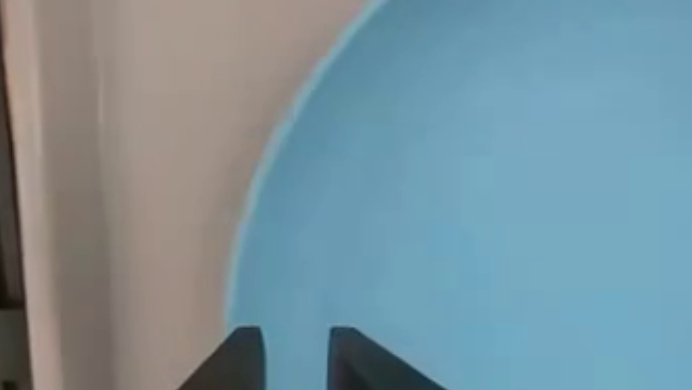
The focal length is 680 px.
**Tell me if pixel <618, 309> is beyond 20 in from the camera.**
no

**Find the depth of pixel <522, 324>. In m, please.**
0.216 m

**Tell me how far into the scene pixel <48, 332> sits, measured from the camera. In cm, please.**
19.5 cm

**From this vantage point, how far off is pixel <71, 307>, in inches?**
7.9 in

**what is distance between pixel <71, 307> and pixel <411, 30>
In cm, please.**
13.3 cm

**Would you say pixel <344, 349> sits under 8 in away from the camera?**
yes

